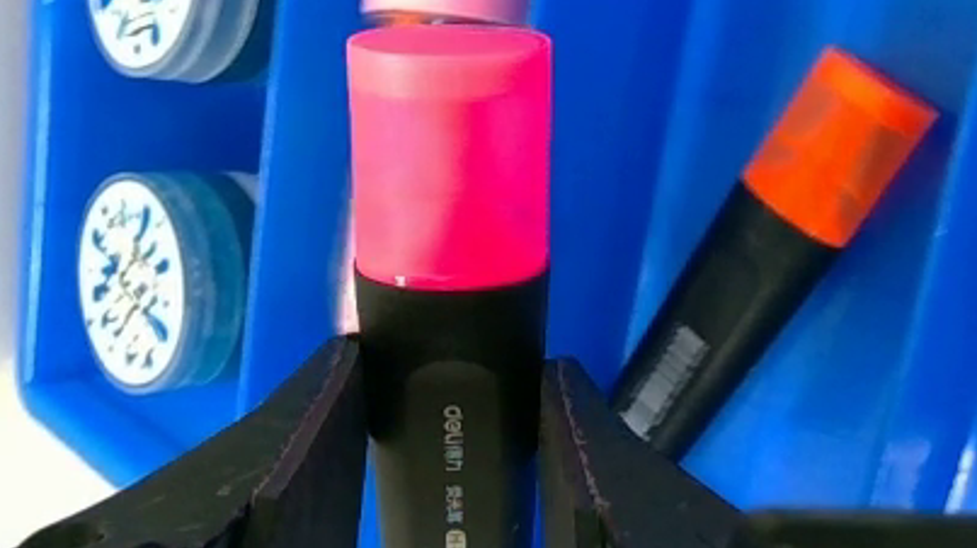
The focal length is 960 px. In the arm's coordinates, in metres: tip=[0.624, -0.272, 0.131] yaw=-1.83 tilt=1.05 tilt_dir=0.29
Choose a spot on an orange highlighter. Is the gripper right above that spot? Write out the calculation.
Orange highlighter: at (849, 129)
Going straight down, the gripper lands at: (724, 328)
Offset right in the image ~ 0.028 m
Offset up in the image ~ 0.042 m
Image right, in the arm's axes = (cos(yaw), sin(yaw)) = (cos(-1.83), sin(-1.83)) = (-0.256, -0.967)
Image up, in the arm's axes = (-sin(yaw), cos(yaw)) = (0.967, -0.256)
Move = offset right * image right + offset up * image up = 0.028 * (-0.256, -0.967) + 0.042 * (0.967, -0.256) = (0.033, -0.038) m
Goal = tip + move = (0.624, -0.272) + (0.033, -0.038) = (0.657, -0.310) m
Length of the move = sqrt(0.033**2 + (-0.038)**2) = 0.050 m
Lined up (within 0.02 m)? 0.050 >= 0.02, so no
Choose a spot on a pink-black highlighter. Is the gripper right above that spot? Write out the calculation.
Pink-black highlighter: at (452, 100)
Going straight down, the gripper lands at: (724, 328)
Offset right in the image ~ 0.023 m, after correcting for the viewing angle (in raw pixels, the point is left of the landing spot)
Offset up in the image ~ 0.037 m
Image right, in the arm's axes = (cos(yaw), sin(yaw)) = (cos(-1.83), sin(-1.83)) = (-0.256, -0.967)
Image up, in the arm's axes = (-sin(yaw), cos(yaw)) = (0.967, -0.256)
Move = offset right * image right + offset up * image up = 0.023 * (-0.256, -0.967) + 0.037 * (0.967, -0.256) = (0.030, -0.032) m
Goal = tip + move = (0.624, -0.272) + (0.030, -0.032) = (0.654, -0.304) m
Length of the move = sqrt(0.030**2 + (-0.032)**2) = 0.044 m
Lined up (within 0.02 m)? 0.044 >= 0.02, so no
